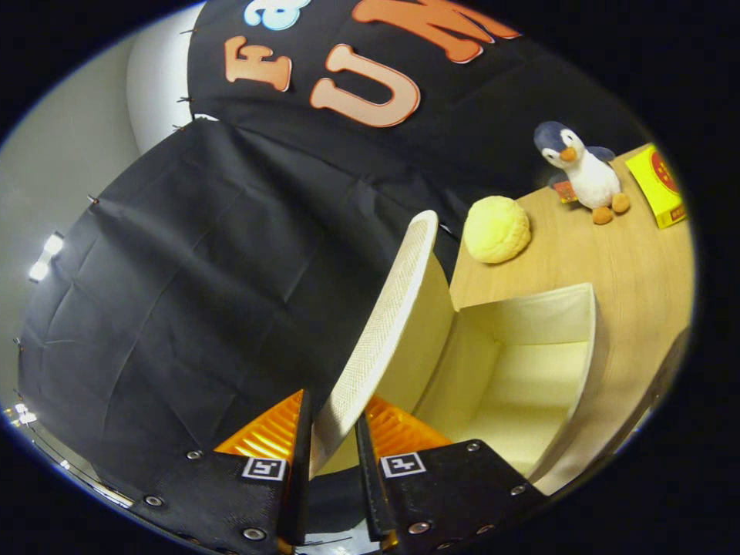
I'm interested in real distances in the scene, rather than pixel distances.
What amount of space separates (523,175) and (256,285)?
1.05 metres

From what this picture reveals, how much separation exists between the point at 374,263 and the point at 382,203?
295 mm

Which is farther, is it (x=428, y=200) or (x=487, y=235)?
(x=428, y=200)

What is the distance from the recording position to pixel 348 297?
3.217 ft

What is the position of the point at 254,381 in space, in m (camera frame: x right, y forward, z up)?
(-0.390, 0.744, -0.420)

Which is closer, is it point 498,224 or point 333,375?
point 498,224

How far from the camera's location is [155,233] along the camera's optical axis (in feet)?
2.22

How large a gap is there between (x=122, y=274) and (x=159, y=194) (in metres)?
0.40

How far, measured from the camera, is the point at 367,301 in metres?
1.01

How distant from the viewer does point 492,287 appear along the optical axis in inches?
24.15

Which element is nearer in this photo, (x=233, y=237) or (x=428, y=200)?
(x=233, y=237)

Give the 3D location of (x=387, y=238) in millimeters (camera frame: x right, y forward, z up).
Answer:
(77, 1065, 189)

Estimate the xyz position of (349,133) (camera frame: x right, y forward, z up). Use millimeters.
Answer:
(-54, 862, 663)

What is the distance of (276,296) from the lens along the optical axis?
0.85 m

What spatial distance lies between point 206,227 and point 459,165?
3.211ft

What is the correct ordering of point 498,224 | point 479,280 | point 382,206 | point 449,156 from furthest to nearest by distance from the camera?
point 382,206 → point 449,156 → point 479,280 → point 498,224

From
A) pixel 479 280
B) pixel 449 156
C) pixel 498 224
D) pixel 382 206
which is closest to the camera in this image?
pixel 498 224

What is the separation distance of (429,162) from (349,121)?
0.35 meters

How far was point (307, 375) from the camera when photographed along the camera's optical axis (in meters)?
0.84

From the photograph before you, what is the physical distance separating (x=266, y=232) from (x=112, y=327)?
0.73 meters

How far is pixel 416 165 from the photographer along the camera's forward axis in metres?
0.92

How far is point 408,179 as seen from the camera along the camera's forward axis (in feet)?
3.22

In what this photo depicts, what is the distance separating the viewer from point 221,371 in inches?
27.34
